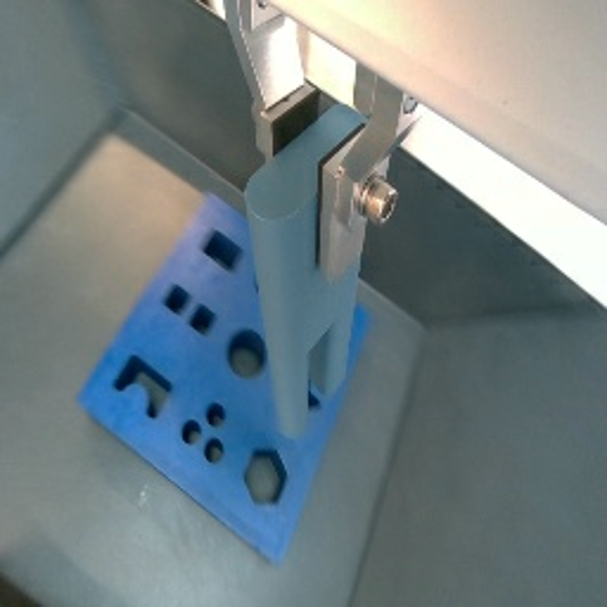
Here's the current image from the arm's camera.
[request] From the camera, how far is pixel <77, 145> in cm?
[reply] 48.5
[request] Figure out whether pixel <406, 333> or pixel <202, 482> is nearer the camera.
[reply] pixel <202, 482>
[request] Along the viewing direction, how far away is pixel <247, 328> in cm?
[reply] 40.9
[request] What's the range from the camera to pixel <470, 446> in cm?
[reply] 39.5
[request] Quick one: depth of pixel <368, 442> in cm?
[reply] 44.7
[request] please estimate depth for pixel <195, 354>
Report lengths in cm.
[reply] 38.8
